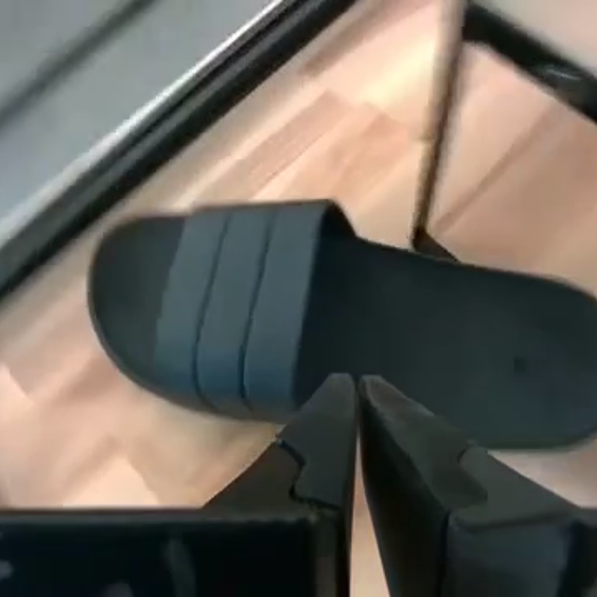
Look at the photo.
Once the picture is given a quarter turn to the left, is the wide strap at column 228, row 307 positioned higher or lower than the dark slide at column 335, row 339? Format: JSON
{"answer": "lower"}
If the aim is to nudge the dark slide at column 335, row 339 so it ends up further from the wide strap at column 228, row 307, should the gripper contact the dark slide at column 335, row 339 on its left or right side from the camera's perspective? Format: JSON
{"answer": "left"}
